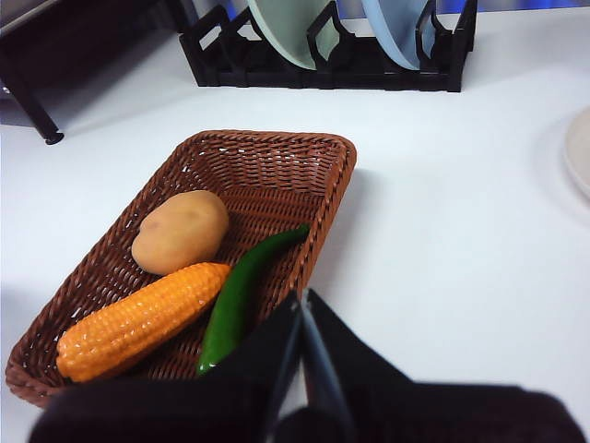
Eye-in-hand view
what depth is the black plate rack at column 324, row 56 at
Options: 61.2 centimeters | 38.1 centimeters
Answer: 61.2 centimeters
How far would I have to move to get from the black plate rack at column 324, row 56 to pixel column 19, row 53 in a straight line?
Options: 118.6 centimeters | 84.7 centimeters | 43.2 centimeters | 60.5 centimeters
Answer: 43.2 centimeters
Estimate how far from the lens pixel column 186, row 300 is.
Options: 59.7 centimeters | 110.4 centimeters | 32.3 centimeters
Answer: 32.3 centimeters
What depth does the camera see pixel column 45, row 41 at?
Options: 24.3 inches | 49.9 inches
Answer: 24.3 inches
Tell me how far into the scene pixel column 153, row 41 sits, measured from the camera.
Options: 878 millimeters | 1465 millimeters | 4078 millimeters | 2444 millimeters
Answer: 878 millimeters
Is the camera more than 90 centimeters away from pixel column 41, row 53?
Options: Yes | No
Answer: No
